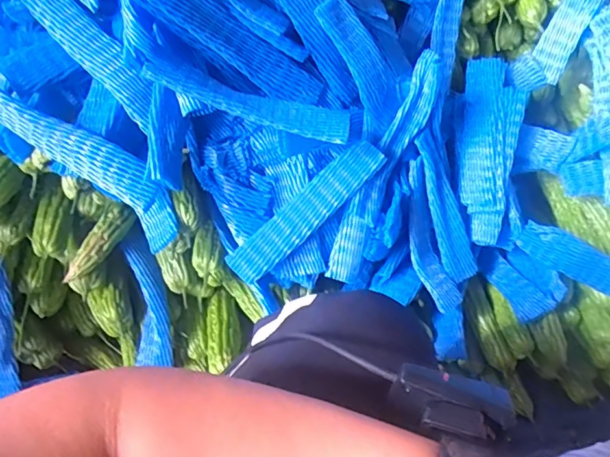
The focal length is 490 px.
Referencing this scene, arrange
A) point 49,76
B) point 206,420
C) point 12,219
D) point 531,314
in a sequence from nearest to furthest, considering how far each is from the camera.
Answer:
point 206,420
point 49,76
point 12,219
point 531,314

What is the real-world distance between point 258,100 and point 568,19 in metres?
0.529

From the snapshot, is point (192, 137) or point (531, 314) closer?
point (192, 137)

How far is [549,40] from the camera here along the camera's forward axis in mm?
783

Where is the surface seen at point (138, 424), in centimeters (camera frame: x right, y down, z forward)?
(-8.1, 9.5, 23.8)

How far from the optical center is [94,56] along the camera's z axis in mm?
597

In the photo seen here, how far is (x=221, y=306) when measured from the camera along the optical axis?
78.0 cm

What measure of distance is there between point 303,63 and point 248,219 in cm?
21.9

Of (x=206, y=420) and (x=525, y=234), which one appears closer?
(x=206, y=420)

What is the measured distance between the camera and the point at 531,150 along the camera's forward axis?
80.4 cm

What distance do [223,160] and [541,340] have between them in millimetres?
561

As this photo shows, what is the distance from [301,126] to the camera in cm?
59.1

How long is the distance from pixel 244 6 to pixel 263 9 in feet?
0.075

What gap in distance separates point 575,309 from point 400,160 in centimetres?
40.6

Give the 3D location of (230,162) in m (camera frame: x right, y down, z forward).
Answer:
(-0.097, -0.085, 0.633)

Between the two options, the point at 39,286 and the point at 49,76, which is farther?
the point at 39,286

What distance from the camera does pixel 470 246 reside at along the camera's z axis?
0.756 metres

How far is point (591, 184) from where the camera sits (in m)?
0.748

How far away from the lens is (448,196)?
73.1 cm

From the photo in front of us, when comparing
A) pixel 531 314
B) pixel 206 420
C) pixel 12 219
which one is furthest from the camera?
pixel 531 314

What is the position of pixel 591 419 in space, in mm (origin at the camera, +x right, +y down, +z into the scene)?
(479, 319, 822)

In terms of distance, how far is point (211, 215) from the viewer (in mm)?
705

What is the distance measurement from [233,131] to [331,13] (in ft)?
0.628
